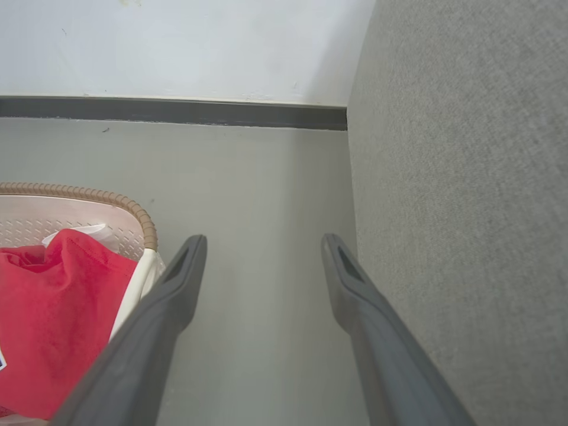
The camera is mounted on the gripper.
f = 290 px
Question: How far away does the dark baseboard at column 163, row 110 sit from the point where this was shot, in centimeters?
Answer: That's 54.9 centimeters.

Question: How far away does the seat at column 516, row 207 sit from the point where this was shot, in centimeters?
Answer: That's 10.2 centimeters.

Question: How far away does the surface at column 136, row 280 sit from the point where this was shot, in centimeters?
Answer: That's 21.9 centimeters.

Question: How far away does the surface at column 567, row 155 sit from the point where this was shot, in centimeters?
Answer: That's 9.1 centimeters.

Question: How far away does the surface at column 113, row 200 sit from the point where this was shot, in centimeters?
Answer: That's 28.0 centimeters.

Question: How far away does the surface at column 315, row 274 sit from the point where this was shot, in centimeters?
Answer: That's 39.5 centimeters.

